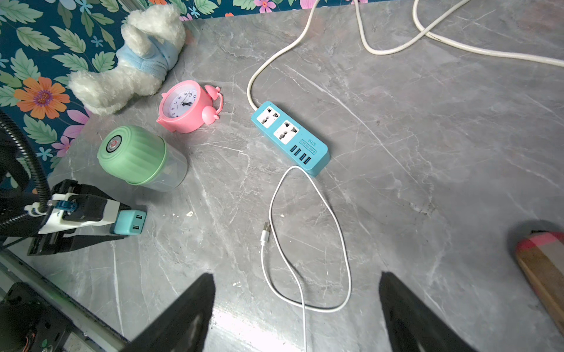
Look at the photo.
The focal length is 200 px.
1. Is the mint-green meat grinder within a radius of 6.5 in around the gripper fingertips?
No
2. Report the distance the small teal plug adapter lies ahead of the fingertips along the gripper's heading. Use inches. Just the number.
8.5
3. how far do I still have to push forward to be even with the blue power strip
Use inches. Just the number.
10.0
